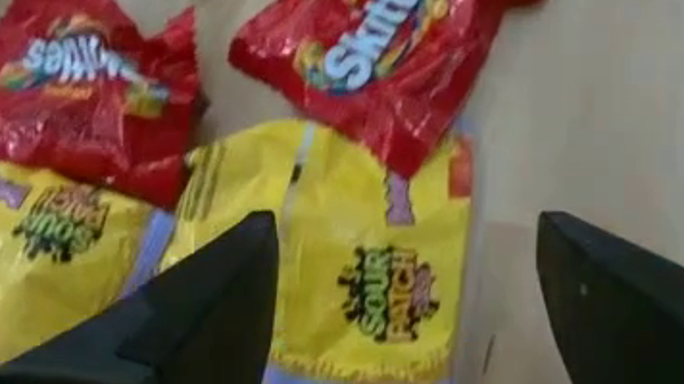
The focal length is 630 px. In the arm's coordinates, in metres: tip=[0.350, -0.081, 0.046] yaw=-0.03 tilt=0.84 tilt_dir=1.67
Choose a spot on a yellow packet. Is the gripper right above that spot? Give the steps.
Yellow packet: at (367, 281)
Going straight down, the gripper lands at: (423, 296)
Error right in the picture ≈ -0.014 m
Error up in the picture ≈ 0.004 m
Picture right, in the arm's axes = (cos(yaw), sin(yaw)) = (cos(-0.03), sin(-0.03)) = (1.000, -0.030)
Picture up, in the arm's axes = (-sin(yaw), cos(yaw)) = (0.030, 1.000)
Move = error right × picture right + error up × picture up = -0.014 × (1.000, -0.030) + 0.004 × (0.030, 1.000) = (-0.014, 0.004) m
Target = tip + move = (0.350, -0.081) + (-0.014, 0.004) = (0.336, -0.077) m
Distance to move = √((-0.014)² + 0.004²) = 0.015 m
Lined up (within 0.02 m)? 0.015 < 0.02, so yes
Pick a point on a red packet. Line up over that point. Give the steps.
Red packet: at (377, 29)
Going straight down, the gripper lands at: (423, 296)
Error right in the picture ≈ -0.009 m
Error up in the picture ≈ 0.076 m
Picture right, in the arm's axes = (cos(yaw), sin(yaw)) = (cos(-0.03), sin(-0.03)) = (1.000, -0.030)
Picture up, in the arm's axes = (-sin(yaw), cos(yaw)) = (0.030, 1.000)
Move = error right × picture right + error up × picture up = -0.009 × (1.000, -0.030) + 0.076 × (0.030, 1.000) = (-0.007, 0.076) m
Target = tip + move = (0.350, -0.081) + (-0.007, 0.076) = (0.343, -0.005) m
Distance to move = √((-0.007)² + 0.076²) = 0.076 m
Lined up before moving (within 0.02 m)? 0.076 ≥ 0.02, so no
